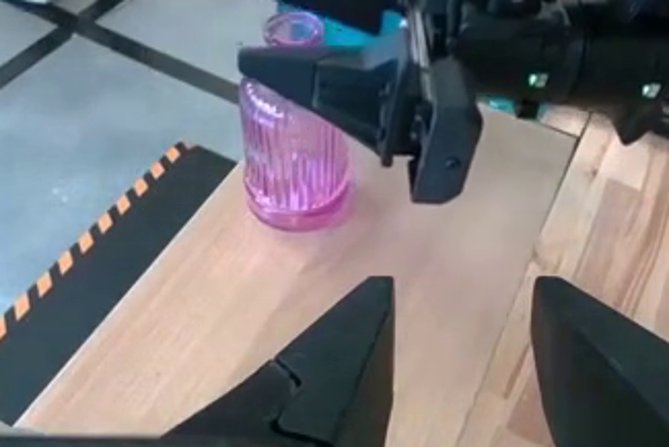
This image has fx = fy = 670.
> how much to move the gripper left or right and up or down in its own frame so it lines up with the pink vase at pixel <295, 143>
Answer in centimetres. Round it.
left by 7cm, down by 4cm
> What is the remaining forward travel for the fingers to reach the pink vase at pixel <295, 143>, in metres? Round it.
about 0.25m
